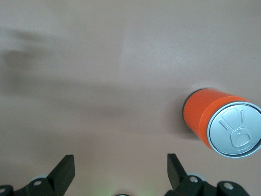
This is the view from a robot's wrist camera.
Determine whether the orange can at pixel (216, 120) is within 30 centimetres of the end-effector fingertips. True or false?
False.
